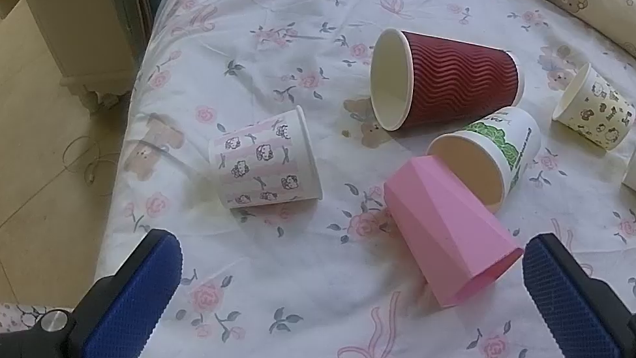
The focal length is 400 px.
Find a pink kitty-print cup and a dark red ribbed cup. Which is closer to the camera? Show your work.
Pink kitty-print cup: at (268, 168), depth ≈ 26.3 cm
Dark red ribbed cup: at (447, 89), depth ≈ 32.1 cm
Compare the depths: 26.3 < 32.1
Answer: pink kitty-print cup
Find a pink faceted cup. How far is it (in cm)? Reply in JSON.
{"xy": [447, 233], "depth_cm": 23.8}
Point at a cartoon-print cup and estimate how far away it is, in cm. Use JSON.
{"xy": [594, 109], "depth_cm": 33.6}
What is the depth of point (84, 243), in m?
0.722
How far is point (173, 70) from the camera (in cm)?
36.0
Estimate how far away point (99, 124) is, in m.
0.923
